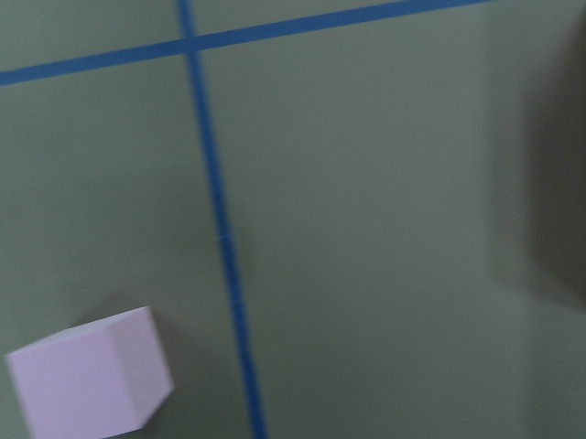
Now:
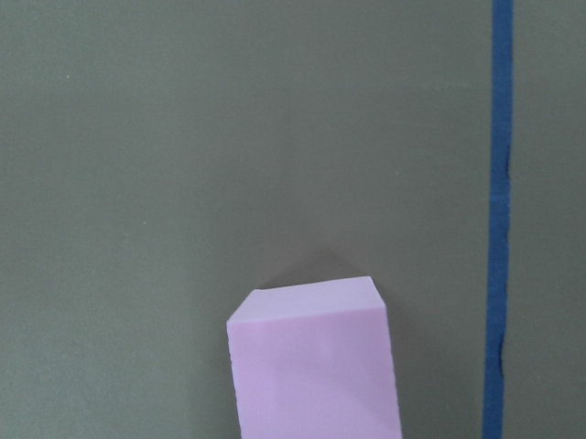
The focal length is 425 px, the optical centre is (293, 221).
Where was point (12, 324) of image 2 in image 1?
out of view
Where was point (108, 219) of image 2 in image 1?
out of view
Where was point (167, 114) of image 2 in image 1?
out of view
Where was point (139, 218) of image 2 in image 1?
out of view
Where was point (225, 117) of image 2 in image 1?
out of view
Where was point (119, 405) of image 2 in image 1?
out of view
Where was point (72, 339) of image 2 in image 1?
out of view
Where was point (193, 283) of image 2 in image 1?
out of view
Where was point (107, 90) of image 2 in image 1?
out of view
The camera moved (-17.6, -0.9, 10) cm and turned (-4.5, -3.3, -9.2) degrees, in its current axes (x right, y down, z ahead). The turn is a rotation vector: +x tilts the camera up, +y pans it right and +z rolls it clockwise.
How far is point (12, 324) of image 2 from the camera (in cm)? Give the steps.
Match in image 1: out of view, so can't triangulate
Depth: about 23.2 cm
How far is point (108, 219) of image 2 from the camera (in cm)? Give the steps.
Match in image 1: out of view, so can't triangulate
Depth: about 22.3 cm
